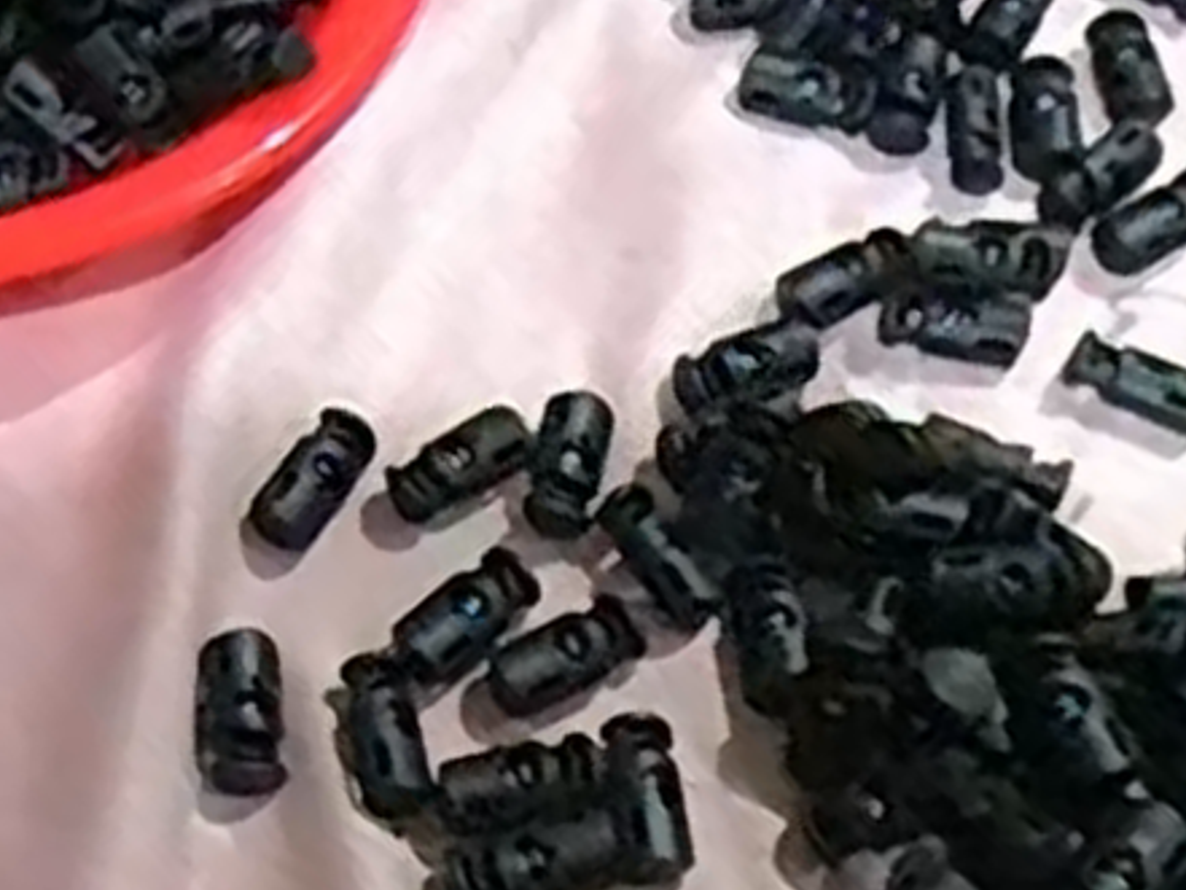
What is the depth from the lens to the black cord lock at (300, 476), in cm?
35.2
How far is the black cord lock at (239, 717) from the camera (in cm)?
32.6
